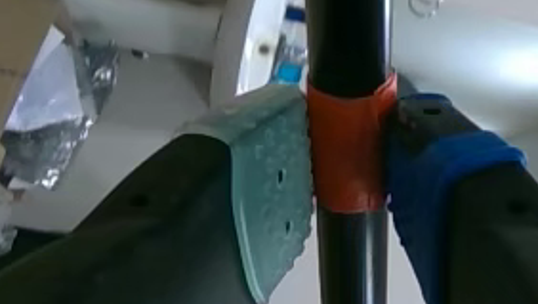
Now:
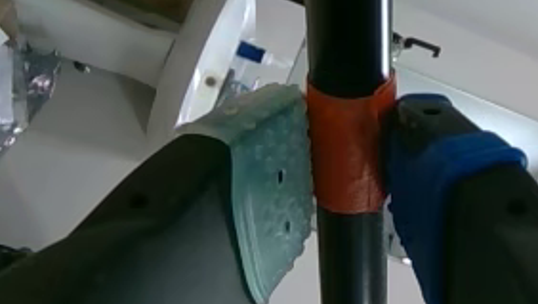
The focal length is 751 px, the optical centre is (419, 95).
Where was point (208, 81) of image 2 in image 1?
[261, 49]
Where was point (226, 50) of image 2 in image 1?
[273, 16]
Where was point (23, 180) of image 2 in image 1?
[104, 170]
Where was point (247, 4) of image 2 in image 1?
out of view
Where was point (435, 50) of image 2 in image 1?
out of view
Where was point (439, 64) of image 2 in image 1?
out of view
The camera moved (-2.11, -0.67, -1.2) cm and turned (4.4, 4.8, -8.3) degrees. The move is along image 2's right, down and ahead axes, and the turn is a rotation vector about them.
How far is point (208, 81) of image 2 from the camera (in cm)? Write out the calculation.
Match in image 1: (261, 49)
Lens distortion: small
Corrected for the turn = (261, 49) rotated by (-4.4, -4.8, 8.3) degrees = (199, 79)
Shift in x = 199 - 208 = -9 px, too small to triangulate
Estimated depth ≈ 218.5 cm
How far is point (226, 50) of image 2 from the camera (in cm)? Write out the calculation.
Match in image 1: (273, 16)
Lens distortion: small
Corrected for the turn = (273, 16) rotated by (-4.4, -4.8, 8.3) degrees = (217, 48)
Shift in x = 217 - 226 = -9 px, too small to triangulate
Estimated depth ≈ 221.4 cm
